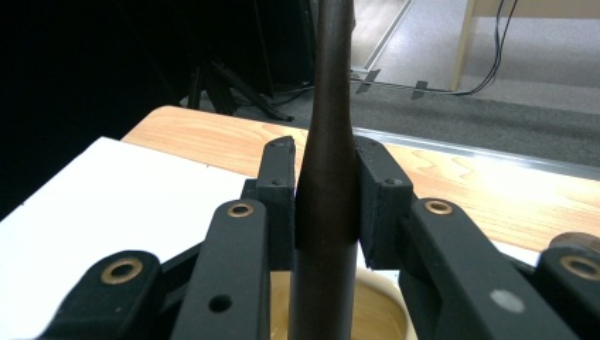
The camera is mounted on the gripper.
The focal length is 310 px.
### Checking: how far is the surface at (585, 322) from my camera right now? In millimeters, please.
52 millimeters

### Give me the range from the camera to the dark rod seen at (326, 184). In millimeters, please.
88 millimeters

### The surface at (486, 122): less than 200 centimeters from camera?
yes

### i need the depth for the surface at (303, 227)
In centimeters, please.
9.0 centimeters

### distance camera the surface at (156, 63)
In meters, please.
1.149 meters

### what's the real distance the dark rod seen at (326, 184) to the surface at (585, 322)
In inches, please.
2.3 inches

